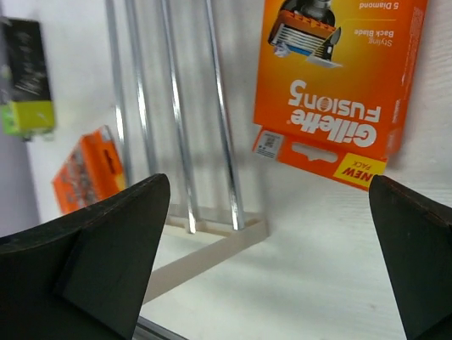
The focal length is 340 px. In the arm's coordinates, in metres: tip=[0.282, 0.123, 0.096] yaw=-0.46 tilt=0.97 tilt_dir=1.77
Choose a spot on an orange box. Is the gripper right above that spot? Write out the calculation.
Orange box: pixel (340, 46)
Going straight down, the gripper lands at: (344, 152)
Error right in the image ≈ -0.004 m
Error up in the image ≈ 0.063 m
Image right, in the arm's axes = (cos(yaw), sin(yaw)) = (cos(-0.46), sin(-0.46)) = (0.896, -0.444)
Image up, in the arm's axes = (-sin(yaw), cos(yaw)) = (0.444, 0.896)
Move = error right × image right + error up × image up = -0.004 × (0.896, -0.444) + 0.063 × (0.444, 0.896) = (0.024, 0.058) m
Goal = tip + move = (0.282, 0.123) + (0.024, 0.058) = (0.306, 0.181) m
Length of the move = √(0.024² + 0.058²) = 0.063 m
Lined up (within 0.02 m)? 0.063 ≥ 0.02, so no
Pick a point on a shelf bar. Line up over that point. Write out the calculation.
Shelf bar: pixel (181, 135)
Going straight down, the gripper lands at: (344, 152)
Error right in the image ≈ -0.192 m
Error up in the image ≈ -0.011 m (measured in the arm's xy plane; from this camera angle, the point appears above the landing spot)
Image right, in the arm's axes = (cos(yaw), sin(yaw)) = (cos(-0.46), sin(-0.46)) = (0.896, -0.444)
Image up, in the arm's axes = (-sin(yaw), cos(yaw)) = (0.444, 0.896)
Move = error right × image right + error up × image up = -0.192 × (0.896, -0.444) + (-0.011) × (0.444, 0.896) = (-0.177, 0.075) m
Goal = tip + move = (0.282, 0.123) + (-0.177, 0.075) = (0.105, 0.198) m
Length of the move = √((-0.177)² + 0.075²) = 0.192 m
Lined up before the move (within 0.02 m)? 0.192 ≥ 0.02, so no
